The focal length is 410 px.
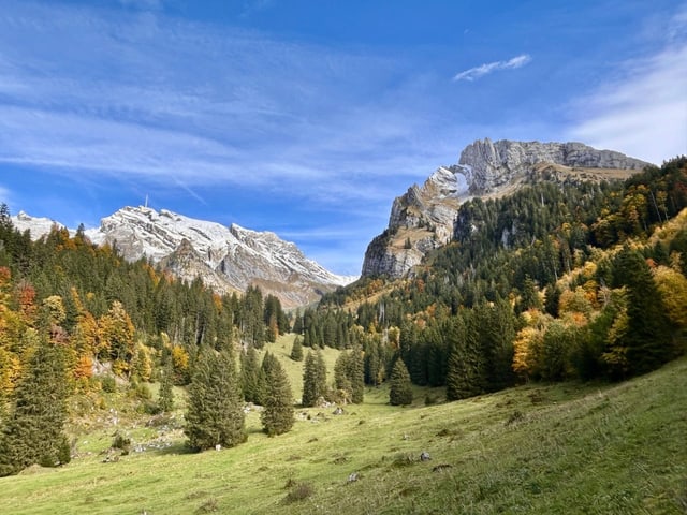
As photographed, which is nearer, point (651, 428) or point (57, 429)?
point (651, 428)

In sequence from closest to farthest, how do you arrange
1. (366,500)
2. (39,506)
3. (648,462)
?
(648,462)
(366,500)
(39,506)

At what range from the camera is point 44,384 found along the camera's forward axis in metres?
61.0

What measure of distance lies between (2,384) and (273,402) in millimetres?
48103

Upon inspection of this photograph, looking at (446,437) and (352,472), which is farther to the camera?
(446,437)

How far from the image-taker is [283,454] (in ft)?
155

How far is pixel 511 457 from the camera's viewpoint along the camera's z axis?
65.1 ft

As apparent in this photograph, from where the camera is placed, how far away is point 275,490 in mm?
30047

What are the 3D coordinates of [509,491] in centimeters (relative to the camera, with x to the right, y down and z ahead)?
(587, 831, 1445)

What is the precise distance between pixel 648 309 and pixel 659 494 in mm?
51775

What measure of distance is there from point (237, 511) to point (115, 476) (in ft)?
91.5

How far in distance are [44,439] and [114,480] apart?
23.5 meters

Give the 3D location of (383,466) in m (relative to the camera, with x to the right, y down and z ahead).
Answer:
(2.99, 15.49, 30.27)

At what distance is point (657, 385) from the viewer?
2911cm

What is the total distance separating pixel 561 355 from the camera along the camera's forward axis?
6931 cm

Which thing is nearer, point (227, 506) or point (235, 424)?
point (227, 506)

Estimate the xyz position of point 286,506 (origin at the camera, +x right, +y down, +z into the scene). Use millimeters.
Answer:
(-3318, 14421, 23578)

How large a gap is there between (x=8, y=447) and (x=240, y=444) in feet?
99.7

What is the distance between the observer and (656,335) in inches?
2012

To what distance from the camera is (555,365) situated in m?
70.1

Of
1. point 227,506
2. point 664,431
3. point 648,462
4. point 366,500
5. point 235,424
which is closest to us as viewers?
point 648,462

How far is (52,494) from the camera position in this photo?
39.1m

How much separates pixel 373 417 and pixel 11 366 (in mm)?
68331
